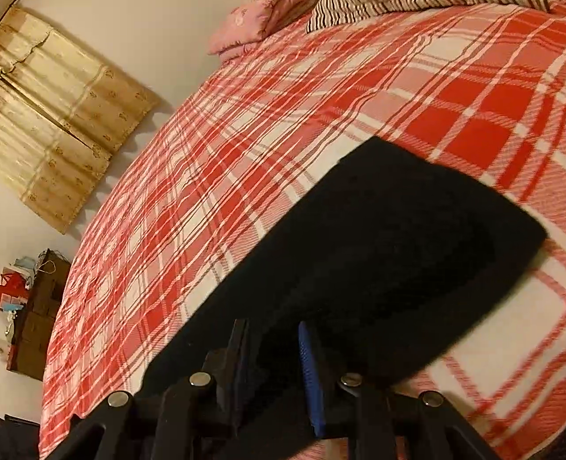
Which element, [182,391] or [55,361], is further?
[55,361]

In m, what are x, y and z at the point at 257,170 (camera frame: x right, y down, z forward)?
(-0.029, -0.069, 0.310)

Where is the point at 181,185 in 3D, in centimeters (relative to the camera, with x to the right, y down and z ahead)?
(-18.8, -8.7, 48.3)

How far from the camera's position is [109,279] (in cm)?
52.1

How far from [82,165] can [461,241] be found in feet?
8.118

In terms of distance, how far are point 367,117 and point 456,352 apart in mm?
186

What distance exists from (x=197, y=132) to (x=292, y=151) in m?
0.457

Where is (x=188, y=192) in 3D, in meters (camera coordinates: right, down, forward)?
(-0.155, -0.065, 0.433)

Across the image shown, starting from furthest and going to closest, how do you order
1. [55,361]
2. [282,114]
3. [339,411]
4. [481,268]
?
[55,361]
[282,114]
[481,268]
[339,411]

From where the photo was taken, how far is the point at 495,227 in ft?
0.281

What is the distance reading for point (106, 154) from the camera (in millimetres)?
1786

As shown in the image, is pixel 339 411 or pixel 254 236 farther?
pixel 254 236

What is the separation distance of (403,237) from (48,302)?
2628 millimetres

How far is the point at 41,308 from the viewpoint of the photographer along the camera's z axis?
4.999ft

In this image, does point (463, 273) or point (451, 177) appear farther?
point (451, 177)

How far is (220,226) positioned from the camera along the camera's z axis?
29.5cm

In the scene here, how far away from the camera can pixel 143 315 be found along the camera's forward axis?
0.321 metres

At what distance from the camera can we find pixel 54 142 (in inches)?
61.46

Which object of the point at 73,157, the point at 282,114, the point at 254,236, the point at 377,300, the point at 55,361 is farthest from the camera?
the point at 73,157

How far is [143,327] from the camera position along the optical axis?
30.4cm

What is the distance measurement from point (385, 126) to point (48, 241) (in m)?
2.969

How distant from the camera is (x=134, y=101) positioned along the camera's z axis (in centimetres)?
173.7

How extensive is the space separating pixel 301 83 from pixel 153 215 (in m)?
0.371
